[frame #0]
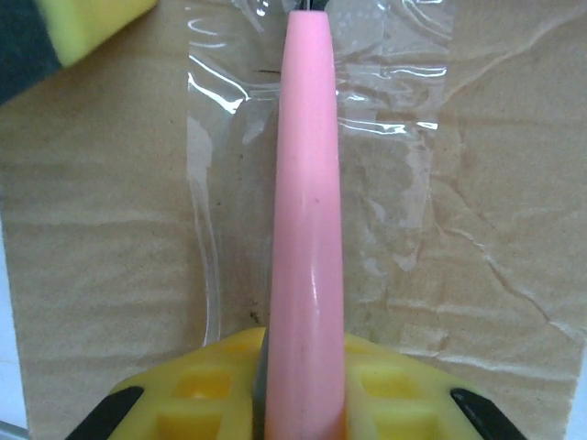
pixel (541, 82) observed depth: 11 cm.
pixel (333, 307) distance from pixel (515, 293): 9 cm.
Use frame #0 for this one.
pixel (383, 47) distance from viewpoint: 11 cm.
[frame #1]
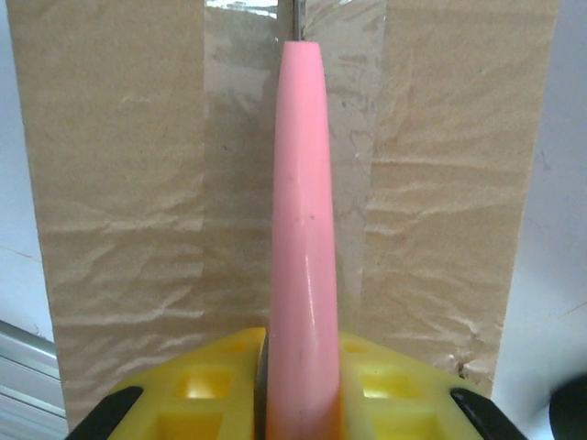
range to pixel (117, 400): 6 cm.
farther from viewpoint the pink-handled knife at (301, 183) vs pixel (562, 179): Pixel (562, 179).
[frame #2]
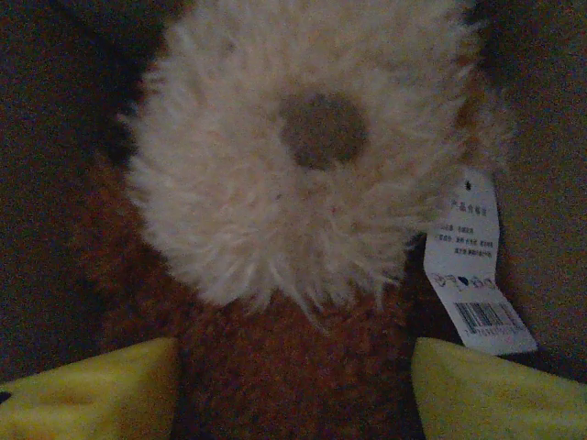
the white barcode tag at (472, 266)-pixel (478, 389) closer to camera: Pixel (478, 389).
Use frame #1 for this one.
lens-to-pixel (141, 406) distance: 6 cm.
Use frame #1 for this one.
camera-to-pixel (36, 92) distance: 9 cm.
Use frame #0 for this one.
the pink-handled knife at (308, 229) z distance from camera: 6 cm.
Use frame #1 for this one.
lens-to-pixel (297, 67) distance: 7 cm.
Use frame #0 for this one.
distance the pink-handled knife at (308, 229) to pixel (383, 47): 7 cm.
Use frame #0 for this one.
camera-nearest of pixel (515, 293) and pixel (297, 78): Pixel (297, 78).
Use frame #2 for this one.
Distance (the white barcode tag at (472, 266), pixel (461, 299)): 1 cm.
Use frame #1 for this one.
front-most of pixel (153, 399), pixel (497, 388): Pixel (153, 399).
